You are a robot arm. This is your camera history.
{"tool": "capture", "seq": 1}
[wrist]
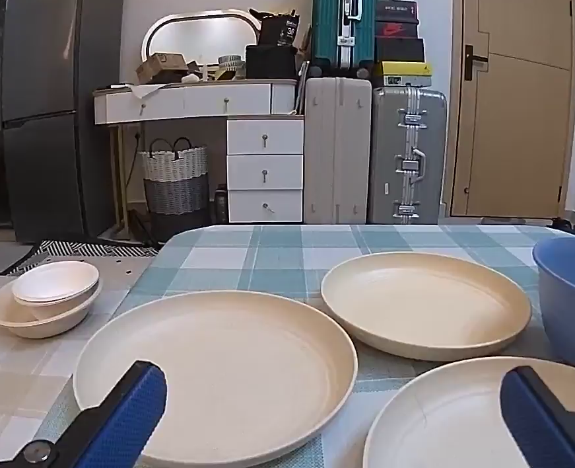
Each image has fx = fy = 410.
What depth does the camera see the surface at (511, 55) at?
6.9 feet
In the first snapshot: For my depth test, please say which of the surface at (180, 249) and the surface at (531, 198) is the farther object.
the surface at (531, 198)
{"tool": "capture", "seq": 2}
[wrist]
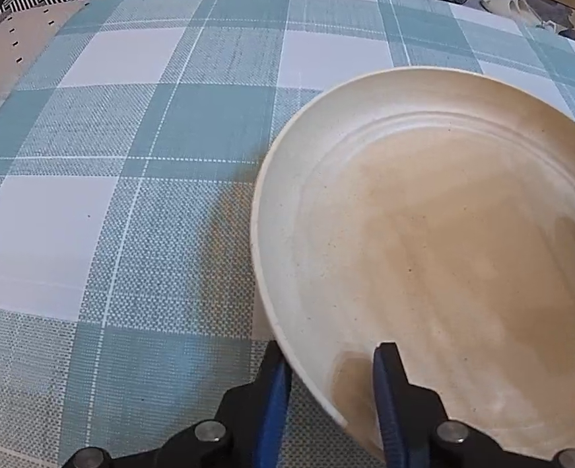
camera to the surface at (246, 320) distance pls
0.5 feet
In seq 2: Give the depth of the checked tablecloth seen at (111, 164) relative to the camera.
0.6 feet
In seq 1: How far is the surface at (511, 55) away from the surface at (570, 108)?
1.9 feet
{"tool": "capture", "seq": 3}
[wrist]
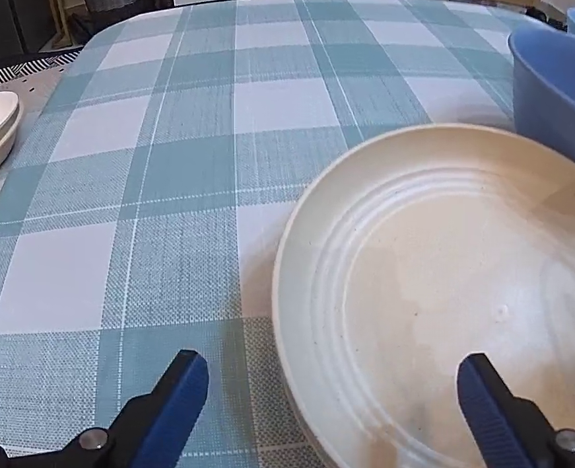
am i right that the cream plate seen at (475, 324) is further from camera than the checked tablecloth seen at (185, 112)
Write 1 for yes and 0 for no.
0
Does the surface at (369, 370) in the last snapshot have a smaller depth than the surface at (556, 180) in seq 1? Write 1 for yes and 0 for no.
1
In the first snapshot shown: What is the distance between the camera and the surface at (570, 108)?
7.1 feet
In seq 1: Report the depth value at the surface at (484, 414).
0.7 feet
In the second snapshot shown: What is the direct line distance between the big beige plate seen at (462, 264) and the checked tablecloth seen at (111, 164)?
0.6 feet
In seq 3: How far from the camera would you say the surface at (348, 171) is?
0.6 feet
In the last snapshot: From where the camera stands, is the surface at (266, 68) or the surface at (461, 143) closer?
the surface at (461, 143)
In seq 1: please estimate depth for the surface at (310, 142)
6.0 feet
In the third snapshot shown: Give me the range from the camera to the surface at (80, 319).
0.6 feet
